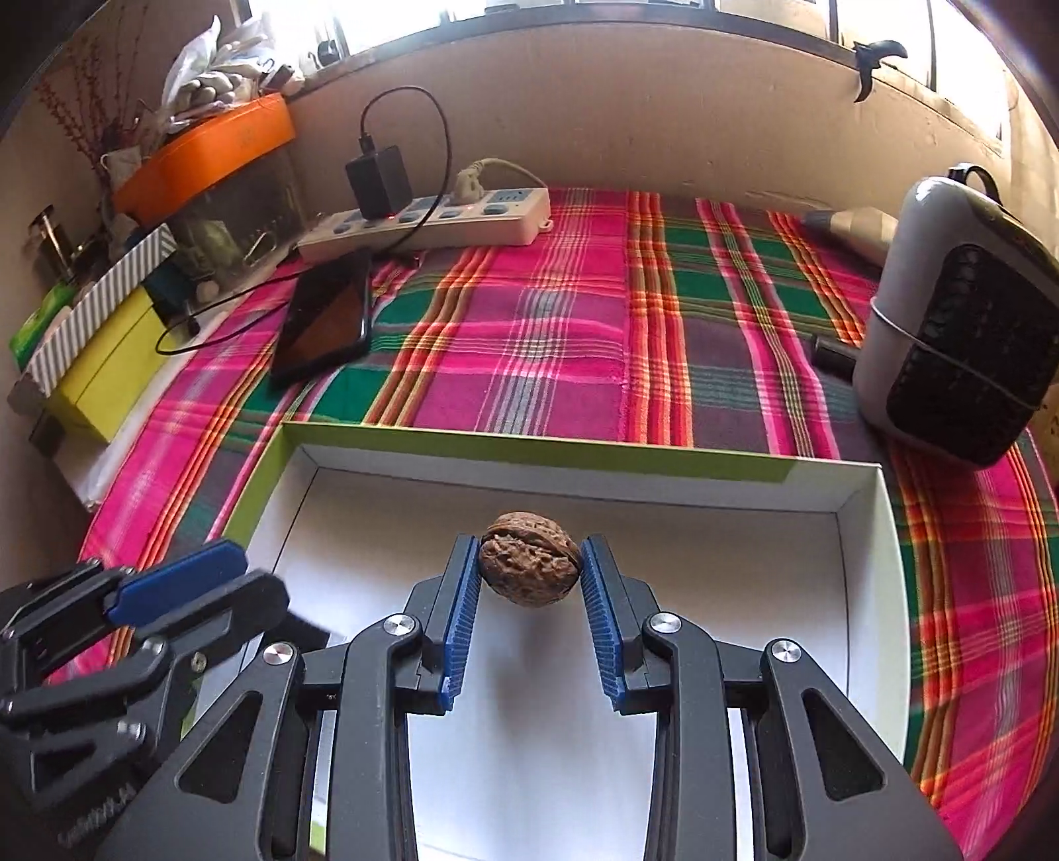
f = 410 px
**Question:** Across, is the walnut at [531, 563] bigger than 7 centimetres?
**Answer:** Nope

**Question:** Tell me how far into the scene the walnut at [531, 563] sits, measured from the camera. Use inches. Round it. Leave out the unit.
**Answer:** 4

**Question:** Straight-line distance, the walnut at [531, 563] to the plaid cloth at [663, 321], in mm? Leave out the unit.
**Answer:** 167

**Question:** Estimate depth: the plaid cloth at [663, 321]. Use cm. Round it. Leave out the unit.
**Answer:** 22

